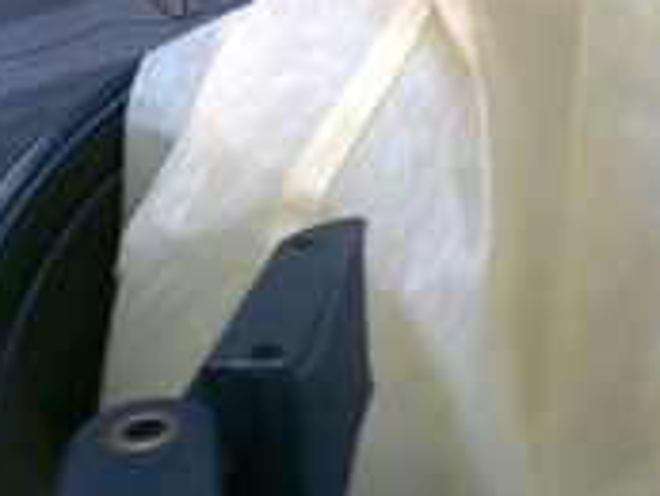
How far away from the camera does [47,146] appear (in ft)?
0.622

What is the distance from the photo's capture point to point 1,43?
1688 mm

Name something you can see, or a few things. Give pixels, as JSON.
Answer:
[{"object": "bag", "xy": [589, 59]}]

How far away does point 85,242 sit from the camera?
18.8cm

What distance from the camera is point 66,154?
0.621ft

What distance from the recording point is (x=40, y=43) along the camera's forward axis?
1693mm

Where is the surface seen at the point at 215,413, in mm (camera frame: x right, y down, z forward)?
(-11, 16, 86)

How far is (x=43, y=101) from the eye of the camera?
5.190 ft

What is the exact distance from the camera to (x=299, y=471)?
0.086 meters

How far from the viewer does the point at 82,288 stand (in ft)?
0.611
